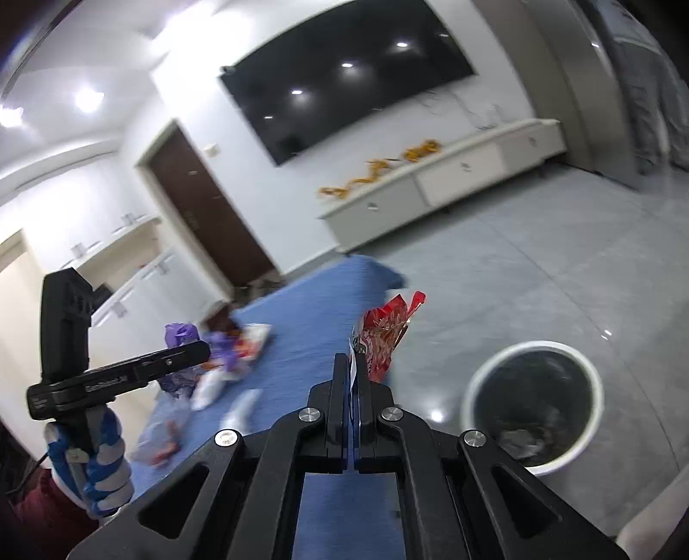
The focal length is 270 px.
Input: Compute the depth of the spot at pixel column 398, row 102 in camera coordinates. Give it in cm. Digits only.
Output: 139.2
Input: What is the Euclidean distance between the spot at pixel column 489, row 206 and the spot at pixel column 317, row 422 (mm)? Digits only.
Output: 1735
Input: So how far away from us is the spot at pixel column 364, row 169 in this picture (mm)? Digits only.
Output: 1662
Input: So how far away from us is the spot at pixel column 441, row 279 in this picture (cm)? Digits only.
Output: 115.4
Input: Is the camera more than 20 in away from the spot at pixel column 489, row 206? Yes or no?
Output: yes
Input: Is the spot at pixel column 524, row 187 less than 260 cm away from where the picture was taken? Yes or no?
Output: yes
